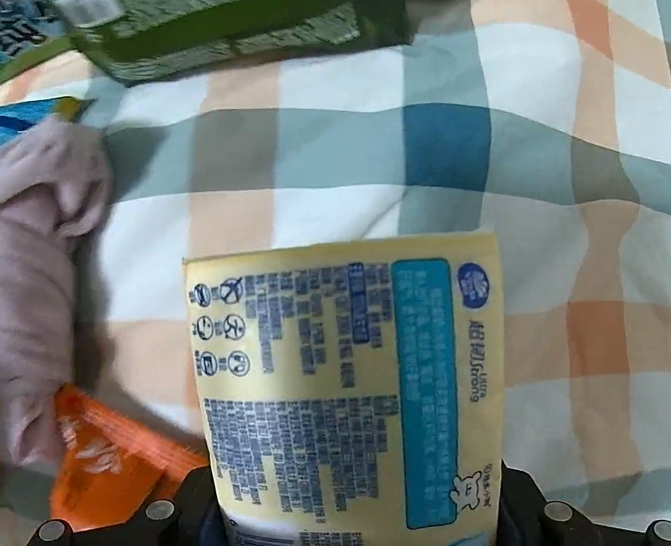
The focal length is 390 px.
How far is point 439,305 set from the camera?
0.217 feet

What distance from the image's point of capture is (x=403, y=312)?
0.07 metres

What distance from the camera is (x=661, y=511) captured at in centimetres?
9.3

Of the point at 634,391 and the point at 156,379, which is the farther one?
the point at 156,379

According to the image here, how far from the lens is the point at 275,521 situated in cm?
6.9

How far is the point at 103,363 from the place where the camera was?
0.430 ft

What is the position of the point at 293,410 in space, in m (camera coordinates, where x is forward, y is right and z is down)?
(0.068, -0.008, 0.024)

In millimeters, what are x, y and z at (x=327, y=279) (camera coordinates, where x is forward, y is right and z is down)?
(68, -1, 1)

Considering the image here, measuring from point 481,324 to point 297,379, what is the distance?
0.03m

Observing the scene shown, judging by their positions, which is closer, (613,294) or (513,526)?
(513,526)

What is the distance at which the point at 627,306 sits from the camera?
0.10 metres

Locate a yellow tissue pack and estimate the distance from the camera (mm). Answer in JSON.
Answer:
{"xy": [348, 408], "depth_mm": 67}

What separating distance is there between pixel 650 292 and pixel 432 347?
0.10 m

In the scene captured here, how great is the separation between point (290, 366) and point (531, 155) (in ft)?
0.33

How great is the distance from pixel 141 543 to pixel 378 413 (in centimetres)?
5.3

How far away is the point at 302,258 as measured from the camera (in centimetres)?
6.9

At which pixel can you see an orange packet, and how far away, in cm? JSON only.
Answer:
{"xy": [105, 466], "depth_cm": 11.5}

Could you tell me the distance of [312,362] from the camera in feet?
0.22

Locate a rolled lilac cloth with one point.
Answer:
[29,293]

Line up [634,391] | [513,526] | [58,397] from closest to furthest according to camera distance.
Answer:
[513,526] → [634,391] → [58,397]
